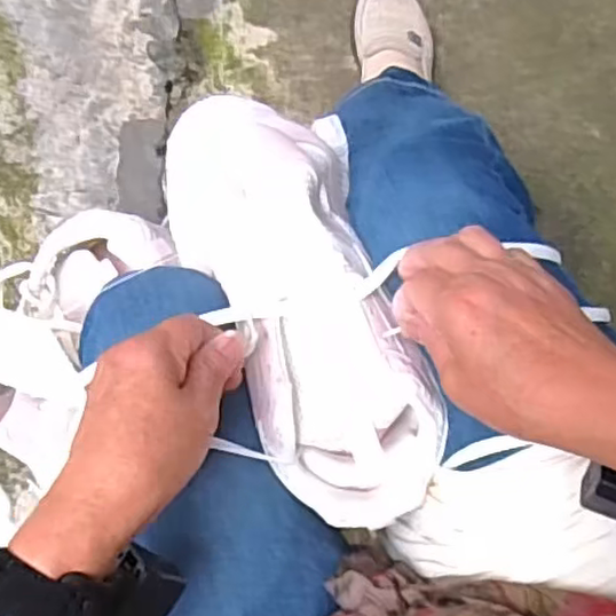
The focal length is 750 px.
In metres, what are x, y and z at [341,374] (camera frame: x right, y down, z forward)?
(0.019, 0.037, 0.416)

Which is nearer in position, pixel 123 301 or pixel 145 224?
pixel 123 301

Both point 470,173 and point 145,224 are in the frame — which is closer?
point 470,173

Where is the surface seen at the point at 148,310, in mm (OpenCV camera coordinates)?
(-92, 2, 428)

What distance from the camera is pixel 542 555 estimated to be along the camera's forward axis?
0.38 m

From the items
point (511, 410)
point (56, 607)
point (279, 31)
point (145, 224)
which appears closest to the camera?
point (56, 607)

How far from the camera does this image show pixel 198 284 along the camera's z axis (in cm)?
45.3

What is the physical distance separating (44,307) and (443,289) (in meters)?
0.37

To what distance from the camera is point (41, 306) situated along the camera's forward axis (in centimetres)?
59.9

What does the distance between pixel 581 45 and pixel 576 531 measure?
2.211 ft

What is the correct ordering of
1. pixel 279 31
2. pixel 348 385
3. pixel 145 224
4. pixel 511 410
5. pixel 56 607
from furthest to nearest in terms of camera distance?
pixel 279 31 > pixel 145 224 > pixel 348 385 > pixel 511 410 > pixel 56 607

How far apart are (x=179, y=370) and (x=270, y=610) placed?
154mm

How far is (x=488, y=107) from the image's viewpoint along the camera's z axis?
0.88m

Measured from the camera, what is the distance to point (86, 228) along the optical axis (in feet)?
1.96

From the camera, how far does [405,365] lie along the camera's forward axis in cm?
41.2

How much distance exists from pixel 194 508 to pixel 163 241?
0.797 feet

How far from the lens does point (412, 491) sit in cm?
43.0

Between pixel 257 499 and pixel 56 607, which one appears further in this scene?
pixel 257 499

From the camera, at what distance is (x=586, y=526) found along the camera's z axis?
1.228 feet

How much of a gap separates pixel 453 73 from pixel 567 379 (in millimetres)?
649

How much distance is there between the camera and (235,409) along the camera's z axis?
0.43m

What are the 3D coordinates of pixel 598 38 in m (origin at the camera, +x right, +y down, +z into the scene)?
(0.338, -0.314, 0.874)
